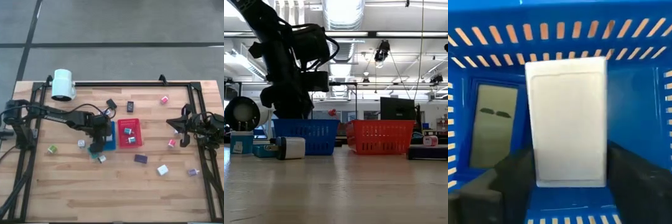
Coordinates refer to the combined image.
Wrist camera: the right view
If I want the fingers aimed exactly at the flat white block located at <566, 121>, how do I shift them without going forward in m?
Left by 0.00 meters, then up by 0.02 meters.
From where this photo was taken, how far away is the flat white block located at <566, 121> in m?
0.10 meters.
